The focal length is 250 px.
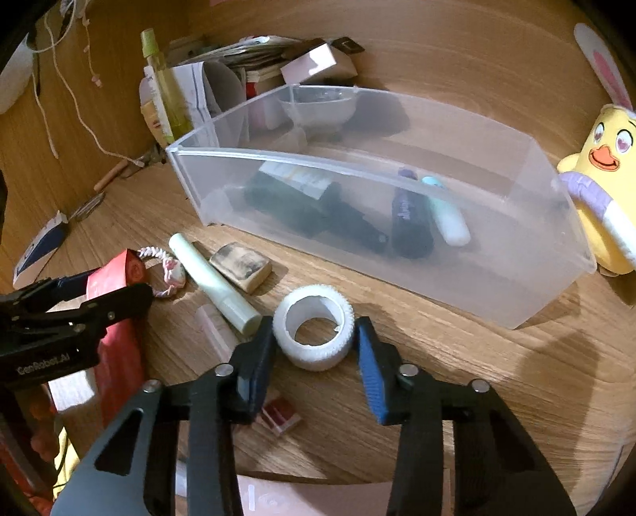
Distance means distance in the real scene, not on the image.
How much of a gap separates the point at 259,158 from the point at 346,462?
0.155 m

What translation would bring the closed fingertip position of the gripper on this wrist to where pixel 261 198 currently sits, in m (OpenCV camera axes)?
(-0.032, -0.075, 0.011)

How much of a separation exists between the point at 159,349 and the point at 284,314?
94 mm

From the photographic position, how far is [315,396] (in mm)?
111

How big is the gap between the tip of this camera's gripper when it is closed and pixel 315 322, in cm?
0.9

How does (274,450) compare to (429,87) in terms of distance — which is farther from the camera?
(429,87)

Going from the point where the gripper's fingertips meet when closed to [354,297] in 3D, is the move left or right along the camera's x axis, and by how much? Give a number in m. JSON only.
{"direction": "right", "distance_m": 0.024}

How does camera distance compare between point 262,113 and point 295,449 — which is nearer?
point 295,449

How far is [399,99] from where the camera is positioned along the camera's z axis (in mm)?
179

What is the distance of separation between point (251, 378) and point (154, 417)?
3.6 cm

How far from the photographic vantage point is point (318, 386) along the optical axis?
0.376 feet

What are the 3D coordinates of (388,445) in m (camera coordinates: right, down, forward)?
(0.036, 0.088, 0.091)

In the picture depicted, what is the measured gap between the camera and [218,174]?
0.138 m

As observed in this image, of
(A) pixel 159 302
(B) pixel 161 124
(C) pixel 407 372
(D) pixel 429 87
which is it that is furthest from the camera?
(B) pixel 161 124

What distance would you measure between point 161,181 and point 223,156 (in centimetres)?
22.3

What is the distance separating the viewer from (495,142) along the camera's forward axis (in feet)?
0.519

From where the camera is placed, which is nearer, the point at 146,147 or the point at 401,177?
the point at 401,177

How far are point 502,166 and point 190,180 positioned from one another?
10.79 inches

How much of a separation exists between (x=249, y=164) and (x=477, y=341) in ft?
0.535

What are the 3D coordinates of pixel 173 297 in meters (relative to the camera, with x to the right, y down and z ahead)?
(-0.101, 0.025, 0.156)

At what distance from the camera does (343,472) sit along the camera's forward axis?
0.085 metres

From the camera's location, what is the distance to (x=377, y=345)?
3.73 inches

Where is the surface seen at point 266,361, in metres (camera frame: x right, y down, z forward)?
(-0.019, 0.038, 0.090)

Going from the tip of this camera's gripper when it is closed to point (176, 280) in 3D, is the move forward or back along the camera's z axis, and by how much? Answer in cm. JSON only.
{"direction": "forward", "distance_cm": 2.5}

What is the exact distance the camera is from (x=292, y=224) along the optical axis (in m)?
0.148

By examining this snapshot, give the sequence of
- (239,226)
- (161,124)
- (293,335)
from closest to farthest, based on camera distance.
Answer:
(293,335)
(239,226)
(161,124)

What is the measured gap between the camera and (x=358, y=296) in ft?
0.478
